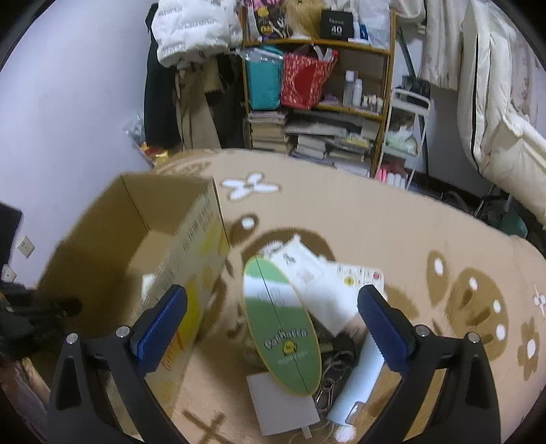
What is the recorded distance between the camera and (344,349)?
0.547 ft

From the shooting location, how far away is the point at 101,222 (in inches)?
7.61

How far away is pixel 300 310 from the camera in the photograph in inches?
7.18

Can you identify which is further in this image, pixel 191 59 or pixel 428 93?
pixel 191 59

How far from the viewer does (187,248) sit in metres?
0.158

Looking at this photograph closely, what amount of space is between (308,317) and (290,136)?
100.3 cm

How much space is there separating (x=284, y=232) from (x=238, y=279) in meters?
0.092

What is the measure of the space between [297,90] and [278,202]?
27.56 inches

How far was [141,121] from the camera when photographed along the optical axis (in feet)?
2.871

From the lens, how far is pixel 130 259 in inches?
9.87

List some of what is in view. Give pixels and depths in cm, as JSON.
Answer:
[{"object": "blanket", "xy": [392, 219], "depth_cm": 30.9}, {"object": "green oval board", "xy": [282, 324], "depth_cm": 17.3}]

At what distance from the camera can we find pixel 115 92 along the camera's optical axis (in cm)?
69.6

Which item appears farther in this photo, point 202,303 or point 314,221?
point 314,221

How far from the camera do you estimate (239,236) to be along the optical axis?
28.5 centimetres

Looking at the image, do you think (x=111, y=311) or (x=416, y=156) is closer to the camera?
(x=111, y=311)

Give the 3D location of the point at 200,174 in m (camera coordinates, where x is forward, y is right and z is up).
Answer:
(0.422, -0.155, 0.112)

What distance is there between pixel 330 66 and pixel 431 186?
0.968 m

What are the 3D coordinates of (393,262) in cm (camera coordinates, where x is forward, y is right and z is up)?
(24.8, 16.2, -4.9)
